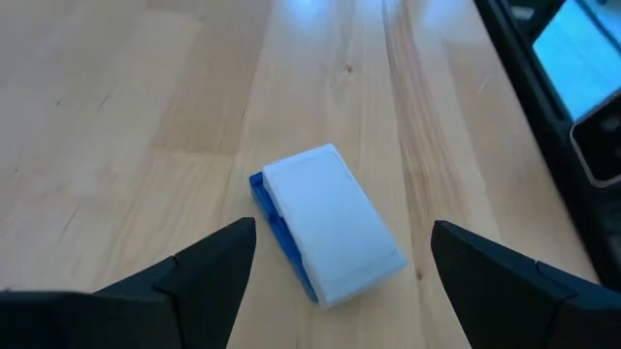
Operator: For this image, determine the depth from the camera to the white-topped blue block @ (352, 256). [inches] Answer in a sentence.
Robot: It's 5 inches away.
